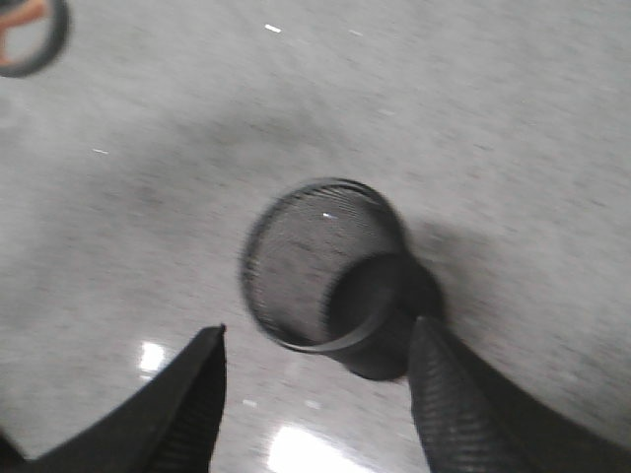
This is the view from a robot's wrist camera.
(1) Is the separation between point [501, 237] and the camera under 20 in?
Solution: Yep
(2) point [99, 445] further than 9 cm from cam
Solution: Nope
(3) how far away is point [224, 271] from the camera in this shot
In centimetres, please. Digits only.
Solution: 37.7
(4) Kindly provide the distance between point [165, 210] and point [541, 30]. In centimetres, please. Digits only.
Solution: 33.6
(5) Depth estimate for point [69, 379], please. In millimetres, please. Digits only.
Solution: 396
